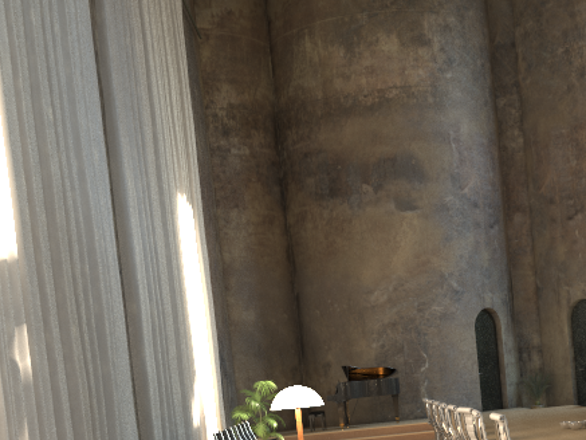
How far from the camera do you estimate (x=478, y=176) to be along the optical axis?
26547 mm

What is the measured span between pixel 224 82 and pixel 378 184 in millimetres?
4007

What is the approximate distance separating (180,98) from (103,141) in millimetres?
7346

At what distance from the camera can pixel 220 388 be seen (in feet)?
70.6

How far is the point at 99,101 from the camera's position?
14479mm

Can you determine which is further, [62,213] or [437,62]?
[437,62]

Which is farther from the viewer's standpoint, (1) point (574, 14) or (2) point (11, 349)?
(1) point (574, 14)

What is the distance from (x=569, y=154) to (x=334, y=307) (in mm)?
6174

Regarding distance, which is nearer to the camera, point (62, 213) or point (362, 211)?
point (62, 213)

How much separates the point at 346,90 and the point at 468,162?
9.98 feet

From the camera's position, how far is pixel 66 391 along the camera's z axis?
1006cm

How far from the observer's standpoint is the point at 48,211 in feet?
34.4

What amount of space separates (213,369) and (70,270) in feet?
31.5

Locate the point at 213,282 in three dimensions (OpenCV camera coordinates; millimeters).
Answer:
(-1572, 1245, 23963)

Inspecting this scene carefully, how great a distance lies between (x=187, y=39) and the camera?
24576 mm

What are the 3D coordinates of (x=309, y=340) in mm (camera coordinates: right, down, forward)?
(343, 2675, 26849)

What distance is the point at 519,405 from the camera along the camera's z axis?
87.4ft

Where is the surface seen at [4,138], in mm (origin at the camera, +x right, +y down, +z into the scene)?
(-2147, -566, 9422)

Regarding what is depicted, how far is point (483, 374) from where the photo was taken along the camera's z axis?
26.0 meters

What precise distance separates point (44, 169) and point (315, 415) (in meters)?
14.3

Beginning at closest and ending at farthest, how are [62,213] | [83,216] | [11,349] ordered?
[11,349]
[62,213]
[83,216]

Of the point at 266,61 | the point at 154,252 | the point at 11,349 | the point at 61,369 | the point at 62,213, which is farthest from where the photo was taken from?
the point at 266,61

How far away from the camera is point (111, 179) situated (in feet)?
47.6
